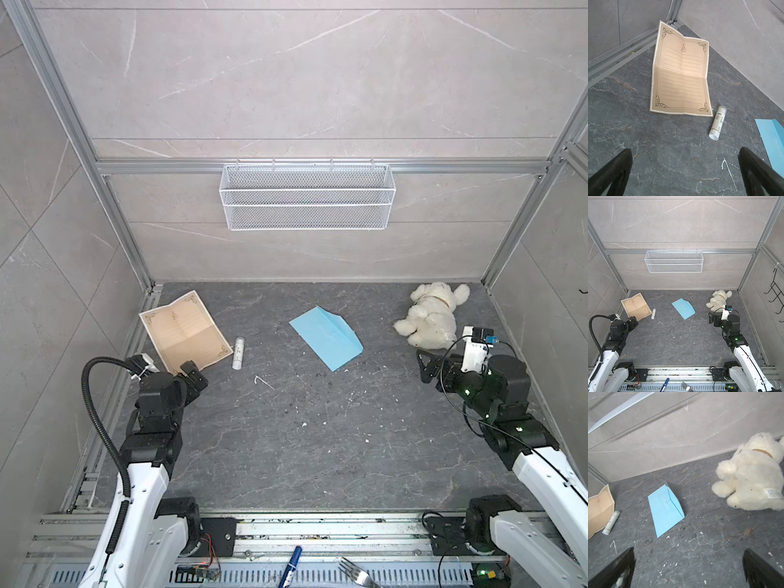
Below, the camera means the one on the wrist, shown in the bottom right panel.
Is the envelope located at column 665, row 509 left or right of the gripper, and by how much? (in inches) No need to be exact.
Left: 3 inches
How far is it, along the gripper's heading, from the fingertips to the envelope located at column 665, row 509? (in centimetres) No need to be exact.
29 centimetres
